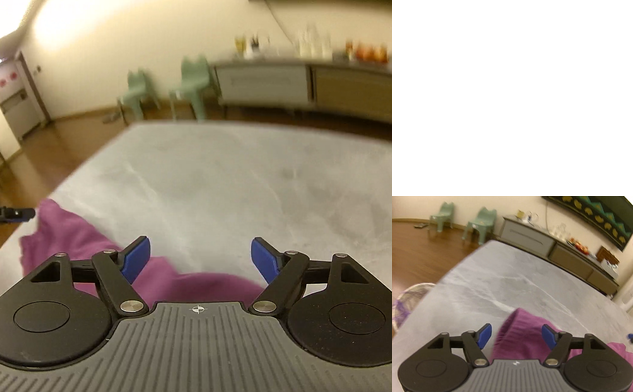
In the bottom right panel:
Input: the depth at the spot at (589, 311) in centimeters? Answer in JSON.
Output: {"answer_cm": 34.9}
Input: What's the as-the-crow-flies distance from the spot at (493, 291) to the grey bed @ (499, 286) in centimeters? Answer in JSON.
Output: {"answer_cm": 2.5}
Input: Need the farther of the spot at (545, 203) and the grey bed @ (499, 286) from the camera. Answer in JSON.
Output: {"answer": "spot at (545, 203)"}
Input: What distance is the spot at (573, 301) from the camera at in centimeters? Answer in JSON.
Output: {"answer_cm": 35.2}
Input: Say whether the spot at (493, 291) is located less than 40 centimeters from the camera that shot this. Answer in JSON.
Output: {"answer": true}
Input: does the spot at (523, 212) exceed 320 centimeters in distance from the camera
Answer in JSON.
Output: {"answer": false}
